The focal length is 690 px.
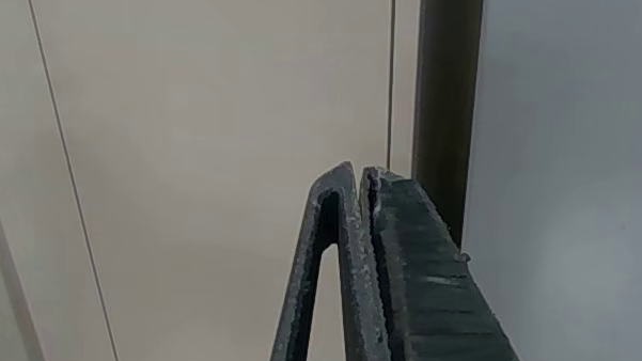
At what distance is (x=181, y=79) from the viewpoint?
58.6 centimetres

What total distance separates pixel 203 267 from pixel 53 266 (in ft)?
0.63

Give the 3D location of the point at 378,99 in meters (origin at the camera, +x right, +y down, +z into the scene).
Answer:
(0.045, -0.063, 0.551)

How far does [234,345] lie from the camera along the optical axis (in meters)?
0.73

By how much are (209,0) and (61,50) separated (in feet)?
0.52

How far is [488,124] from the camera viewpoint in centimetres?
44.5

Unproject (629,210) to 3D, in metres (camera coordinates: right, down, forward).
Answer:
(0.196, 0.020, 0.441)

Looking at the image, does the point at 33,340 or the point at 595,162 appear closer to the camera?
the point at 595,162

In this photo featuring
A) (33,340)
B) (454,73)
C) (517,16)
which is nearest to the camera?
(517,16)

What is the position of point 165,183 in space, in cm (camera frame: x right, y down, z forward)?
(-14.8, 0.4, 64.7)

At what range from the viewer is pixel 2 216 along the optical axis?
0.74 meters

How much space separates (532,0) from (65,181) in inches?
18.98

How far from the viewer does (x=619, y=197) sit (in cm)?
44.0

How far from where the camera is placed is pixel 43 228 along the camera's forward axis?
2.382 ft

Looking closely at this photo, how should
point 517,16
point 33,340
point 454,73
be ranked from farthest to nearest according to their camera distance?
point 33,340
point 454,73
point 517,16

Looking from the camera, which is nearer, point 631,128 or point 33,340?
point 631,128

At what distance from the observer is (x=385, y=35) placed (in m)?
0.53

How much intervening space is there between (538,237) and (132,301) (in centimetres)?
45.6

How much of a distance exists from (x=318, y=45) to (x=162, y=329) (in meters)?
0.38

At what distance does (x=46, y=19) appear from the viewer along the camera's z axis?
1.955ft

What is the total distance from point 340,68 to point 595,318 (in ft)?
0.87

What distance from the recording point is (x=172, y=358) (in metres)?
0.77
